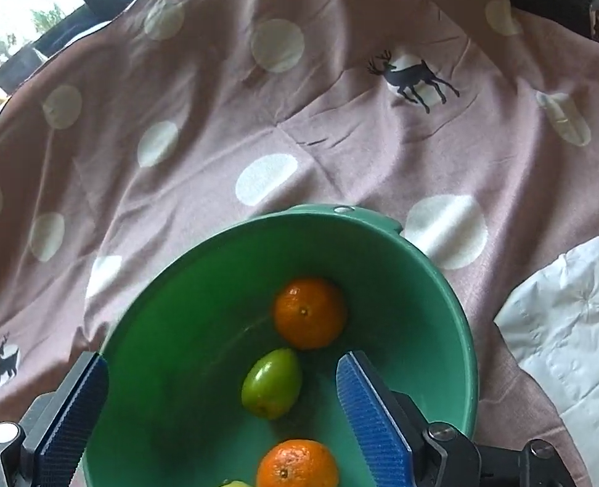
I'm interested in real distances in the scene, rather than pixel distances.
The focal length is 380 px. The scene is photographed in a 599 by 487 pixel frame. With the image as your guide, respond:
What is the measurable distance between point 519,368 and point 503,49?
35.2 centimetres

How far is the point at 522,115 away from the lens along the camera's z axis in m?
0.31

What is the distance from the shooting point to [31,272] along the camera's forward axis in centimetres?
42.0

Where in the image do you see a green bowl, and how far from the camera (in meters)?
(425,302), 0.175 meters

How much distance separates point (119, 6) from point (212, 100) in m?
0.80

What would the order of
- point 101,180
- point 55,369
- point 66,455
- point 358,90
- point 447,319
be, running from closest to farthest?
point 66,455
point 447,319
point 55,369
point 358,90
point 101,180

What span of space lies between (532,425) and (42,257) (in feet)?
1.79

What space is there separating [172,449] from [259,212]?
7.82 inches

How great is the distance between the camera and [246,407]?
20.7cm

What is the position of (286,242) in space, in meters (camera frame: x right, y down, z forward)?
(-0.008, -0.001, 0.223)

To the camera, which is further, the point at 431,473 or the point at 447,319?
the point at 447,319

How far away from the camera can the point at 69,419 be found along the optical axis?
0.240 ft

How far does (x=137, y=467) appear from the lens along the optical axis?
0.596 ft

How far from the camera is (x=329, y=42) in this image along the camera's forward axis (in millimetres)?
398

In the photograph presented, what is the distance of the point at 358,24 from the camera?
38.1cm

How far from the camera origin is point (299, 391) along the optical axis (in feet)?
0.74

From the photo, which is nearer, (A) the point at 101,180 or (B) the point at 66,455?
(B) the point at 66,455

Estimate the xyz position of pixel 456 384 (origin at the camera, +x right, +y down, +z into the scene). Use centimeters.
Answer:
(6.7, 5.7, 14.2)
